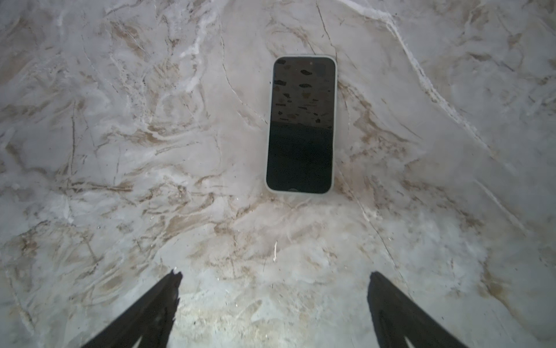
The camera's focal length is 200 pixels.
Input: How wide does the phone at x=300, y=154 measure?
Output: 3 inches
